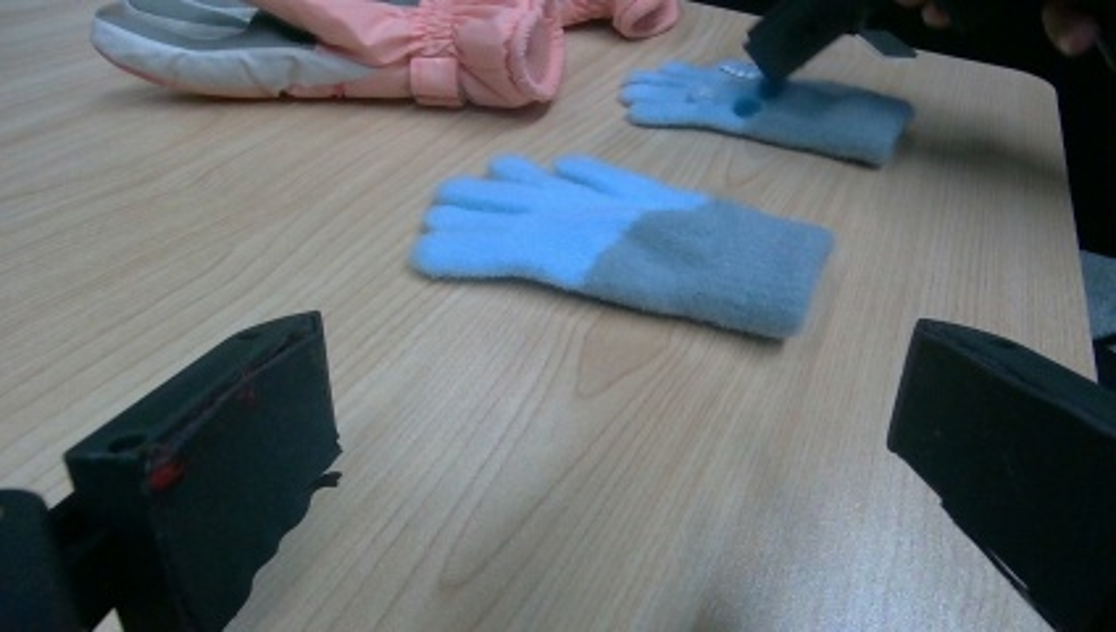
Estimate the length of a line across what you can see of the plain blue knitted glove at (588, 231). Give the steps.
True span ≈ 13.2 cm
Edges: (435, 204), (818, 272)
Span in the image = √((818 − 435)² + (272 − 204)²) = 389 px
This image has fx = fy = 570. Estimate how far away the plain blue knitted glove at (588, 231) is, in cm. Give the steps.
Distance from the camera = focal length × true span / span in the image = 570 × 13.2 / 389 = 19.3 cm
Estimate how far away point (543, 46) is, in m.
0.265
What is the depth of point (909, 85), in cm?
32.8
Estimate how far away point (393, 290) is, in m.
0.182
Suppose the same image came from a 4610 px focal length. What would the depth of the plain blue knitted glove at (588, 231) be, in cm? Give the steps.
Distance from the camera = focal length × true span / span in the image = 4610 × 13.2 / 389 = 156.4 cm
